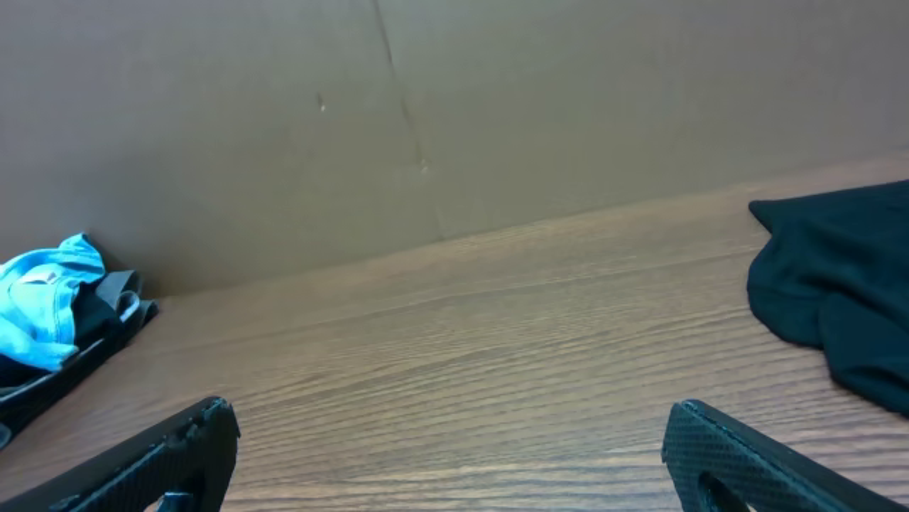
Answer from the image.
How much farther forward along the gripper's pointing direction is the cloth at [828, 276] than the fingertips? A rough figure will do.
24 cm forward.
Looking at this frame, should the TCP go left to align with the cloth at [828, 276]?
no
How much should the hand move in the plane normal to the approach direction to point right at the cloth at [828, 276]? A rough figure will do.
29 cm right, 9 cm down.
